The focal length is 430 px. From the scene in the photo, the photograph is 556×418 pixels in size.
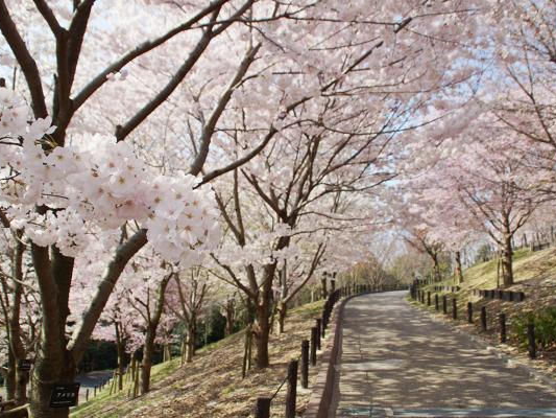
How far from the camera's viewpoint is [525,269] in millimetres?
22950

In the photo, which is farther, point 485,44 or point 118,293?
point 118,293

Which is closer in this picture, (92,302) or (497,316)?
(92,302)

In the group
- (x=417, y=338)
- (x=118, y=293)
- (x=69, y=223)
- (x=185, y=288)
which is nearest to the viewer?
(x=69, y=223)

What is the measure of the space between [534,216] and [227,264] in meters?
25.9

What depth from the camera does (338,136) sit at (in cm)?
1126

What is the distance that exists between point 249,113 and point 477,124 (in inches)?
245

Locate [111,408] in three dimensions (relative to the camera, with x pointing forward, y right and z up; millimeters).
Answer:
(13431, -5230, -6227)

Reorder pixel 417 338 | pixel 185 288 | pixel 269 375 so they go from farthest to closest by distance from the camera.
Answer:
pixel 185 288 → pixel 417 338 → pixel 269 375

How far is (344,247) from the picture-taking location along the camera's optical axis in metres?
21.7

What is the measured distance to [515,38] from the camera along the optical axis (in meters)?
7.86

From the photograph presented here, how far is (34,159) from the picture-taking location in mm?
2236

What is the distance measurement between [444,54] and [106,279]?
23.5 feet

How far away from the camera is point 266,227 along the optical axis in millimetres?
17503

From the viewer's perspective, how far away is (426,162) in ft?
34.9

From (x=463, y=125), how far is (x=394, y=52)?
3417 mm

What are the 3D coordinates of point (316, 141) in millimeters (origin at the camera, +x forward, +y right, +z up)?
(9901, 895, 1559)

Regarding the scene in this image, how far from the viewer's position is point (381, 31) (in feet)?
23.5

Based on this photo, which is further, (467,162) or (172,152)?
(467,162)

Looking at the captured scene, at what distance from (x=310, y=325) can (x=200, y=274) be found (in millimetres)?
8684

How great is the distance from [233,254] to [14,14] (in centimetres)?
630

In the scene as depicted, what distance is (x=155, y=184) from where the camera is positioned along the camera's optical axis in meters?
2.20

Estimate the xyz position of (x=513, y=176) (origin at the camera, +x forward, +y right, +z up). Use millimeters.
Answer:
(12512, 6923, 965)
